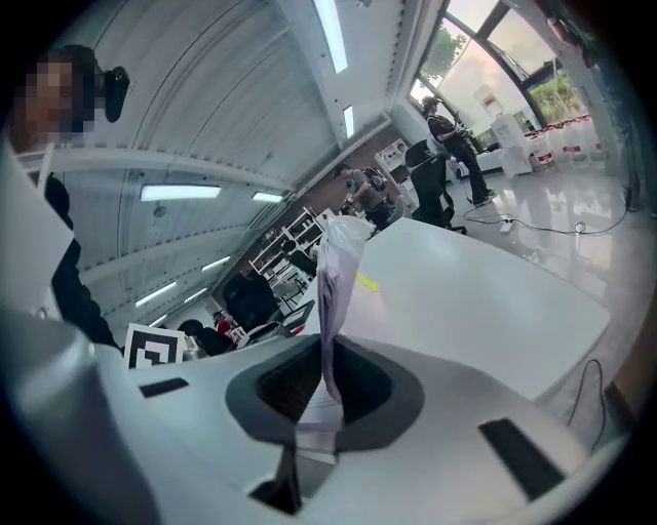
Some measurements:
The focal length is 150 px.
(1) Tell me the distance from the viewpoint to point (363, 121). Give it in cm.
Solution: It's about 326.3 cm away.
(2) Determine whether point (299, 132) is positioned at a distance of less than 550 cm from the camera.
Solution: yep
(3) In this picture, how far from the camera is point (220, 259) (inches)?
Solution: That's 168.0 in.
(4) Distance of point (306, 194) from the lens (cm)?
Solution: Point (306, 194) sits about 432.6 cm away.
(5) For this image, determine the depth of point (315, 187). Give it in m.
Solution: Its depth is about 4.236 m.
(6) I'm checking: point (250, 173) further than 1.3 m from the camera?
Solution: yep
